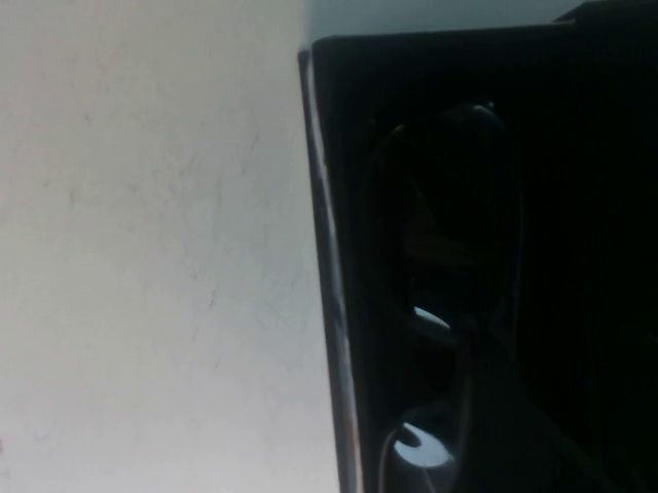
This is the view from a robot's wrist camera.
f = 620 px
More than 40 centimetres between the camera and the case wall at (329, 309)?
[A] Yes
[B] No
B
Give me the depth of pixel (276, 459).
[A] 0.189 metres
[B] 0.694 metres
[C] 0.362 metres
A
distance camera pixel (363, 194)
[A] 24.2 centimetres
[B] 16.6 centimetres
B
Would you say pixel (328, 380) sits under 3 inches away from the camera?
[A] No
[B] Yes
A
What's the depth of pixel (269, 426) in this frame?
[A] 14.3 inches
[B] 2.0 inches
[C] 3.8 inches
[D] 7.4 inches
D
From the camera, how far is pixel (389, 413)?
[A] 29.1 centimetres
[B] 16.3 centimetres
B
